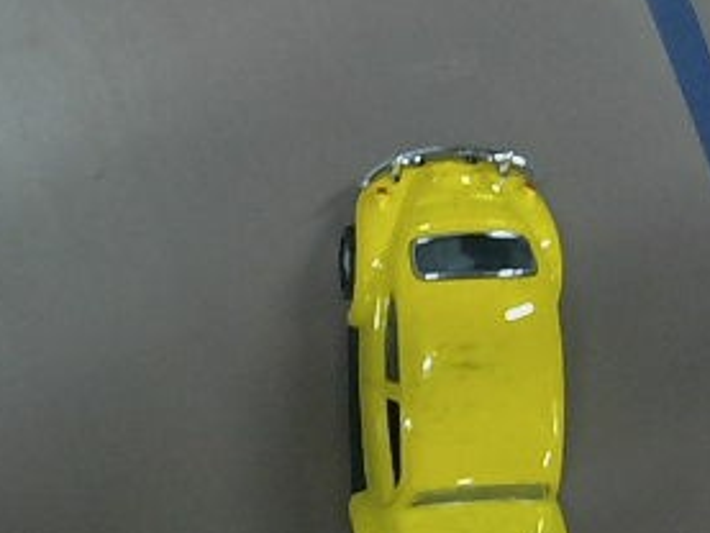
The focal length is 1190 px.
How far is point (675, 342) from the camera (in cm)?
26.5
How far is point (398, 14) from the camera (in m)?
0.26
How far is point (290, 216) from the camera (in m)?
0.26
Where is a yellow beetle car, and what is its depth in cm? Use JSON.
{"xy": [449, 252], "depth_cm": 24.1}
